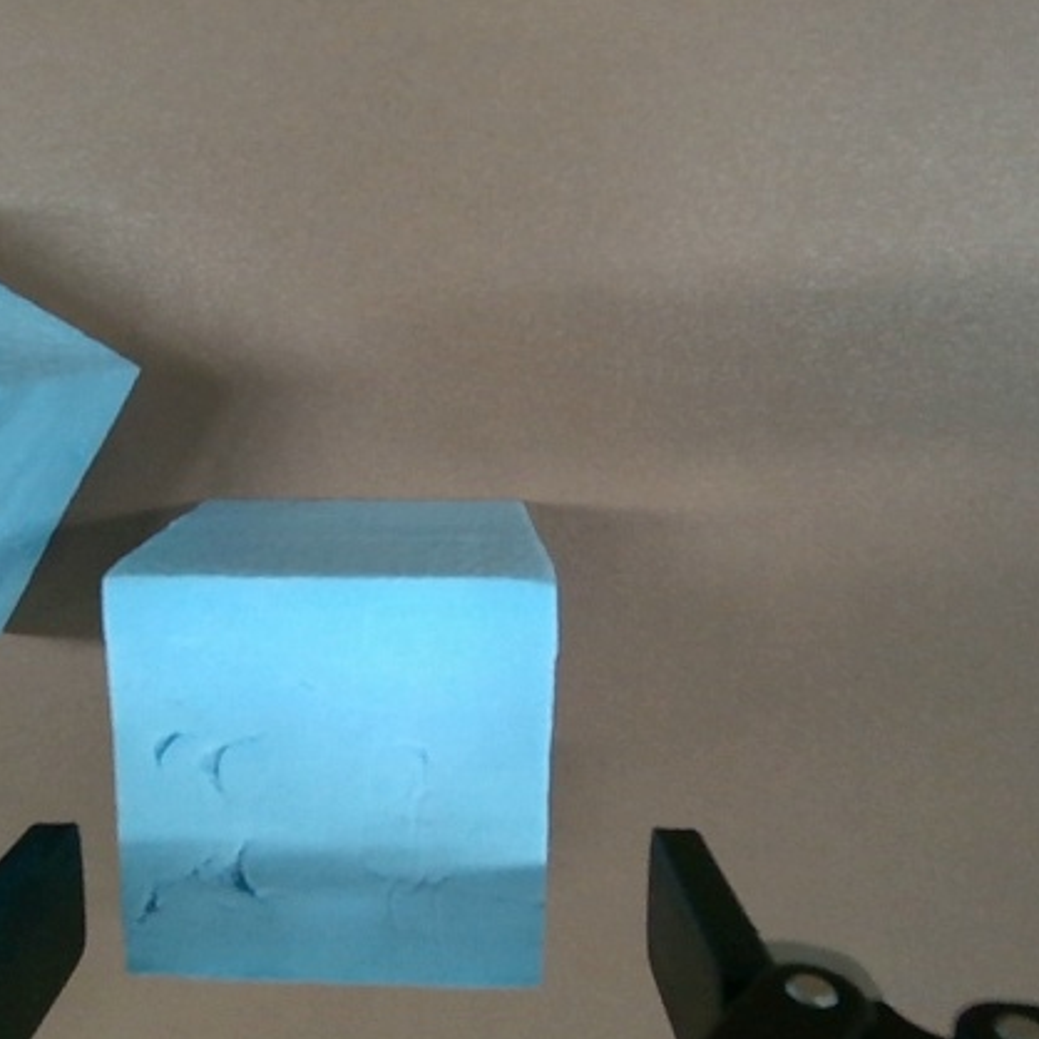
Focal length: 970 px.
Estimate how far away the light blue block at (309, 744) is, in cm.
12.9
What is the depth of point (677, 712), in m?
0.19
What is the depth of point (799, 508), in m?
0.18
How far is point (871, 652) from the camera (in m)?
0.19
